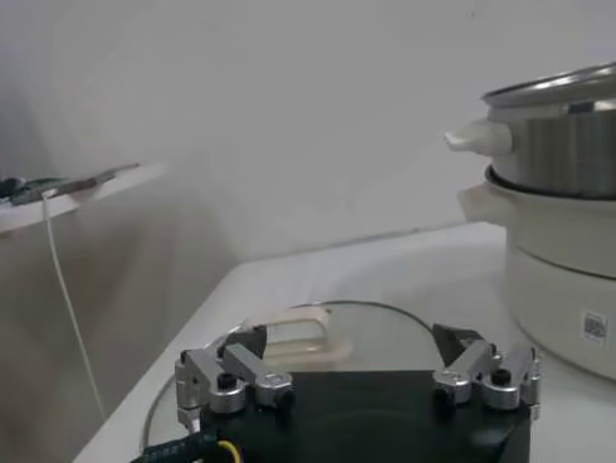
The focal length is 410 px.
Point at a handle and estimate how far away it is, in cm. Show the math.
Location: (483, 139)
Opposite edges: (448, 132), (512, 142)
Apparent size = √((512 - 448)² + (142 - 132)²) = 65 px
True size ≈ 5.4 cm
Distance = focal length × true size / apparent size = 410 × 5.4 / 65 = 34.1 cm
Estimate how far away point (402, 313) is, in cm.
46.6
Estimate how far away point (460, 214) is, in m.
0.71
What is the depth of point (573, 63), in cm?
61.9
